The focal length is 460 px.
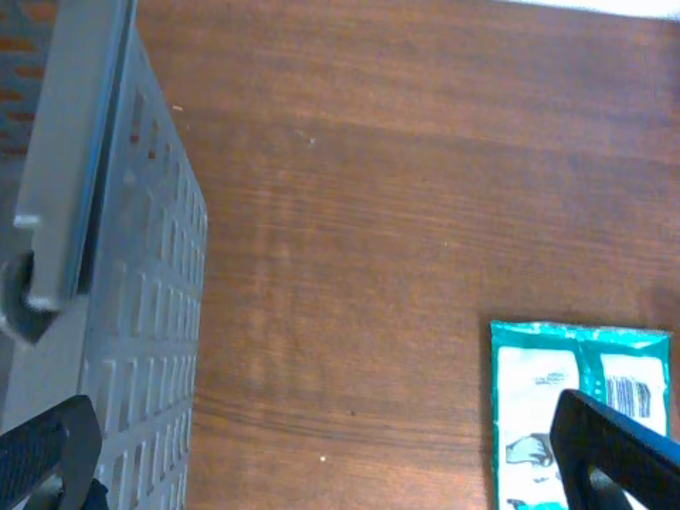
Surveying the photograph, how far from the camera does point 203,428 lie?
0.360 m

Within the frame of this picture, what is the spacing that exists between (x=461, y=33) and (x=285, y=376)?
0.358 metres

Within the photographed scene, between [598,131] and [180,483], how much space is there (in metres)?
0.454

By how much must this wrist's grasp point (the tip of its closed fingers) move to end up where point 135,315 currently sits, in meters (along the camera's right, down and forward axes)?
(-0.078, -0.010, 0.085)

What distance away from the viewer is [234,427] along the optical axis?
36.1cm

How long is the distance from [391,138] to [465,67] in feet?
0.336

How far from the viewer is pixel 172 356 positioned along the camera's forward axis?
0.853ft

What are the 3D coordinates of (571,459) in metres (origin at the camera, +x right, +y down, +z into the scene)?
(0.044, 0.039, 0.088)

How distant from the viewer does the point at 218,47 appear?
0.437 m

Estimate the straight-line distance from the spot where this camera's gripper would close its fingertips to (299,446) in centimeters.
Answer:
29.0

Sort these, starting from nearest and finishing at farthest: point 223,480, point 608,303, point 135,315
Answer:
point 135,315 → point 223,480 → point 608,303

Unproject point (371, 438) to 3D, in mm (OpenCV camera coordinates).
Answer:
(25, 144, 362)

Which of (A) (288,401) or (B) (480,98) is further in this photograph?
(B) (480,98)

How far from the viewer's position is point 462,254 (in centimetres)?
39.6

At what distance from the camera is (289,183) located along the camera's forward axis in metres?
0.408

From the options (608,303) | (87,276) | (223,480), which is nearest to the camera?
(87,276)

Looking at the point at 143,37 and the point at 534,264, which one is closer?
the point at 534,264

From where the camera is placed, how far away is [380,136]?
41.9 centimetres

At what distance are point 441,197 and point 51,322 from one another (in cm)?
34.3

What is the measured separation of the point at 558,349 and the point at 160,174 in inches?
12.58

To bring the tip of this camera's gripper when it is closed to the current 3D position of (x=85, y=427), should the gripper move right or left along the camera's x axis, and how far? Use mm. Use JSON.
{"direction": "left", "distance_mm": 47}

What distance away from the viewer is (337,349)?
0.376m

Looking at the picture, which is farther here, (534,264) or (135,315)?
(534,264)

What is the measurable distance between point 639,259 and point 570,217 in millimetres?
68

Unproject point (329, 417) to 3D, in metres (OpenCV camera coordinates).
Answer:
(-0.009, 0.129, 0.365)

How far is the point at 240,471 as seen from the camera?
0.354 metres

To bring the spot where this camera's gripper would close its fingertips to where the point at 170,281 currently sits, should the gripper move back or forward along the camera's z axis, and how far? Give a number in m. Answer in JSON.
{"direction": "forward", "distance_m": 0.149}
